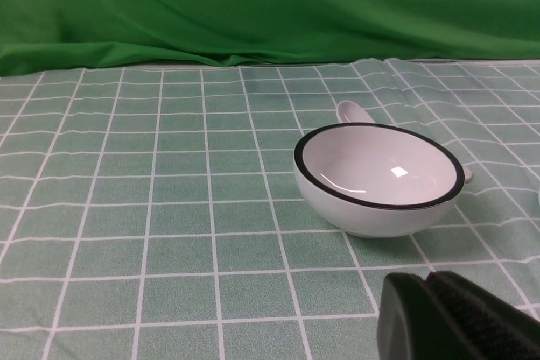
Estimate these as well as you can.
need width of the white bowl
10 cm
